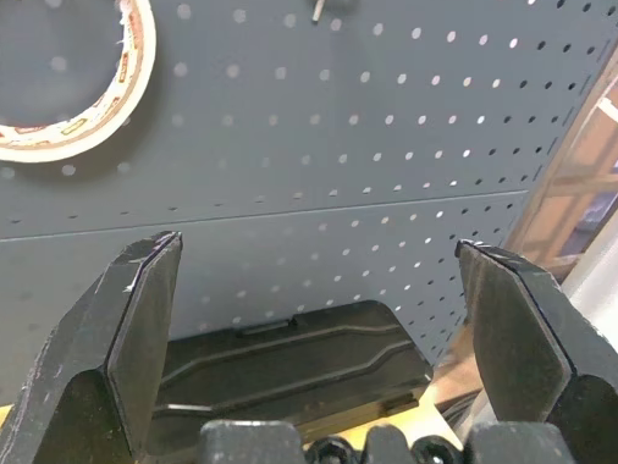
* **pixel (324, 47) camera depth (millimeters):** 230
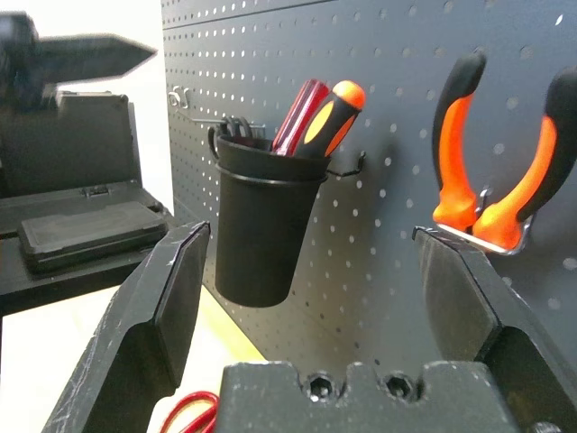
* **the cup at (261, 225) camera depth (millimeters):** 243
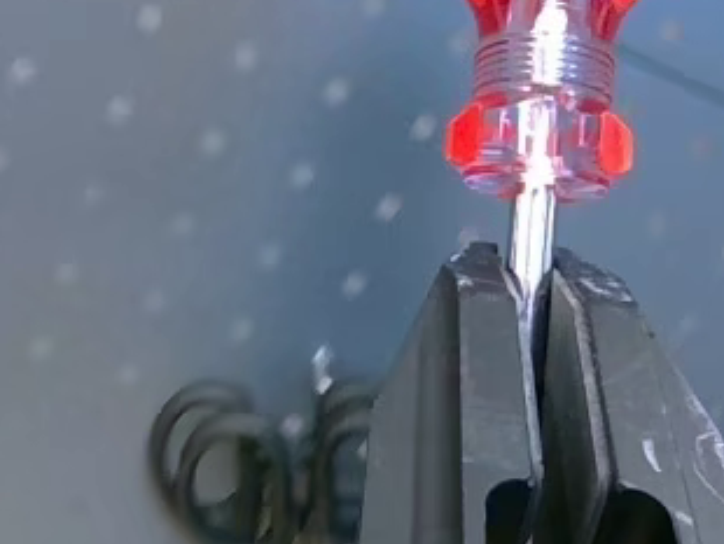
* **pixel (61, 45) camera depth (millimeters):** 231
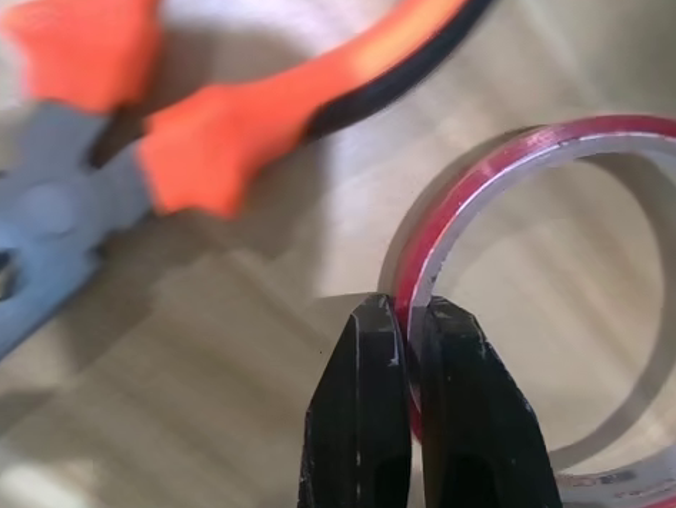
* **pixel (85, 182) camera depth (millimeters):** 101
